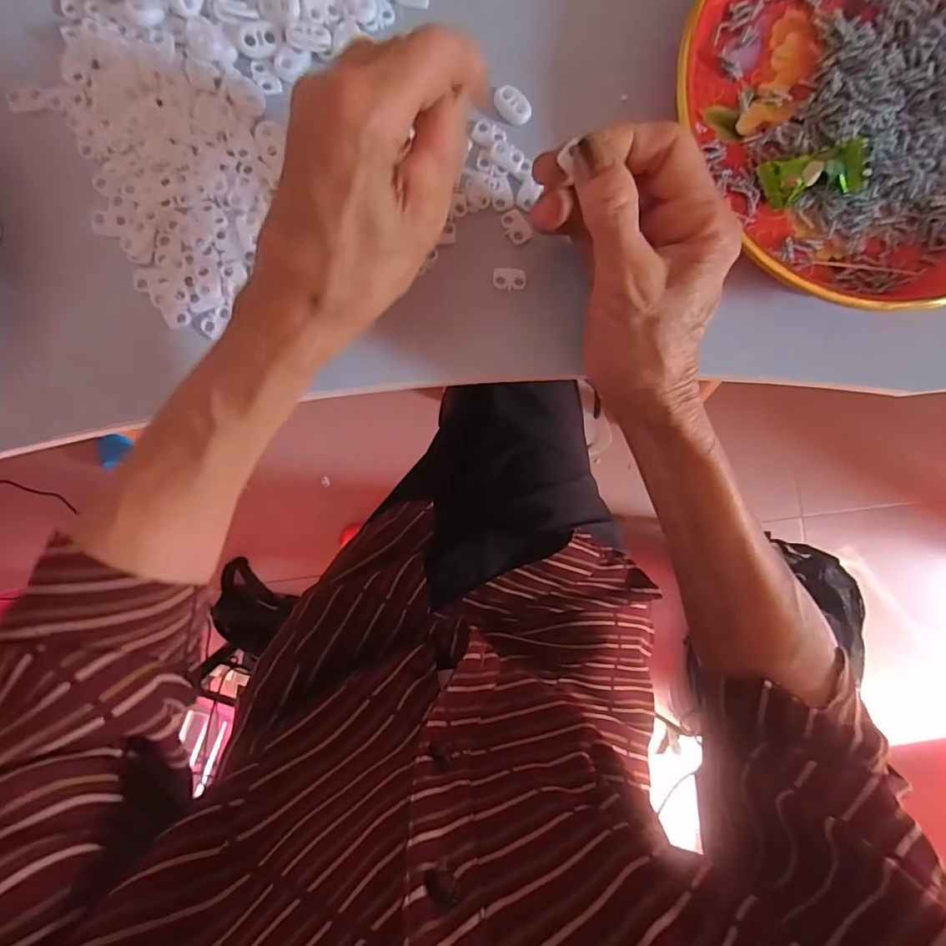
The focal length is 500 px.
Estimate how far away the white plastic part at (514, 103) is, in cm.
27.2
